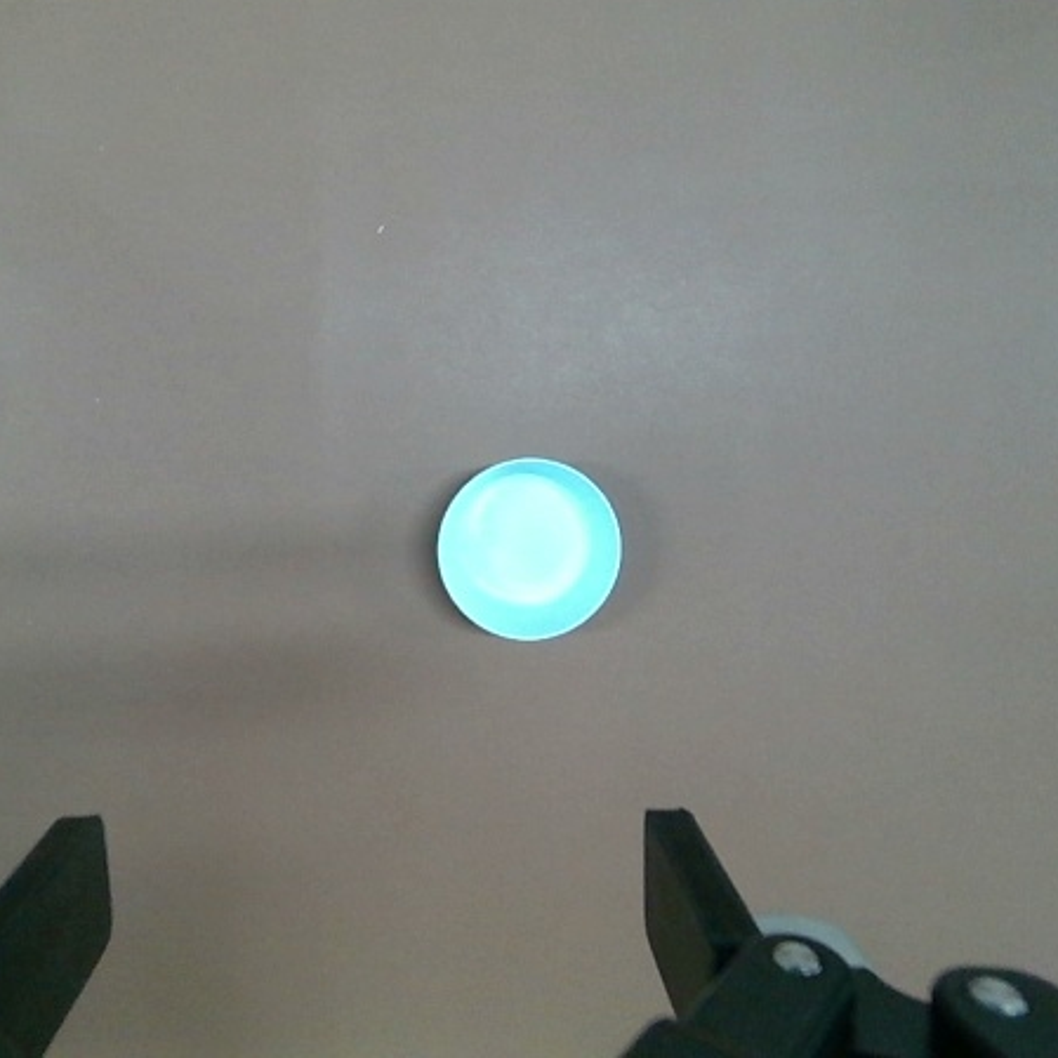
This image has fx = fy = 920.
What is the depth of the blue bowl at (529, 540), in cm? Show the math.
True span ≈ 12.3 cm
Edge pixels: (530, 458), (530, 639)
Span in pixels = 639 - 458 = 181 px
Distance = focal length · true span / span in pixels = 920 · 12.3 / 181 = 62.5 cm
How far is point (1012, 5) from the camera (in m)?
0.601
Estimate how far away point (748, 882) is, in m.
0.663
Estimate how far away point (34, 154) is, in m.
0.615
